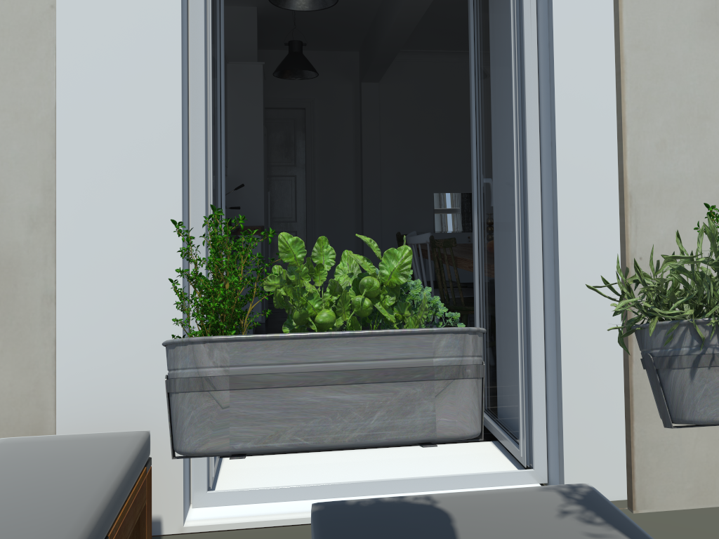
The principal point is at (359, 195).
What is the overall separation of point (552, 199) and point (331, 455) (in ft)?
4.25

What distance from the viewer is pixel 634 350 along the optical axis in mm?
1966

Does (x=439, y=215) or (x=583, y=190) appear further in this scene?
(x=439, y=215)

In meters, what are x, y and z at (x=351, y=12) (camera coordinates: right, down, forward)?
(-0.09, -1.93, 6.54)

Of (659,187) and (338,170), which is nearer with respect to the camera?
(659,187)

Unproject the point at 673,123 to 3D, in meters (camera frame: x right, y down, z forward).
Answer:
(1.02, -0.24, 2.01)

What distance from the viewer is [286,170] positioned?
7.95m

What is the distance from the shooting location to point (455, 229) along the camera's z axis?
810 cm

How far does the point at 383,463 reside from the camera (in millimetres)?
2319

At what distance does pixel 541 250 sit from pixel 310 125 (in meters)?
6.01

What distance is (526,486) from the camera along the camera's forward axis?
2110mm

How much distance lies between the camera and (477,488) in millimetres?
2100

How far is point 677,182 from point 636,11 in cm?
57

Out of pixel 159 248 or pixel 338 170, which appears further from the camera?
pixel 338 170

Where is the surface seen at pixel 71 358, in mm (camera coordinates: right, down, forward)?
(-857, 485, 1839)

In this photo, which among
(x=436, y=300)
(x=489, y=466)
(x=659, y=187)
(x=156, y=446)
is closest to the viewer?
(x=436, y=300)

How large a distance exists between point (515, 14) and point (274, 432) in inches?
72.6

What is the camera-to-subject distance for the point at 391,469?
227 cm

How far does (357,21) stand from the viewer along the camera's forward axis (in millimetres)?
6823

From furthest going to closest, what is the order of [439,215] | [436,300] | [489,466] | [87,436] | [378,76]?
[439,215], [378,76], [489,466], [87,436], [436,300]

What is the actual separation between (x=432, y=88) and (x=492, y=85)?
4.62m

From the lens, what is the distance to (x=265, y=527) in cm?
189

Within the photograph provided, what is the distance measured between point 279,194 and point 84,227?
608cm
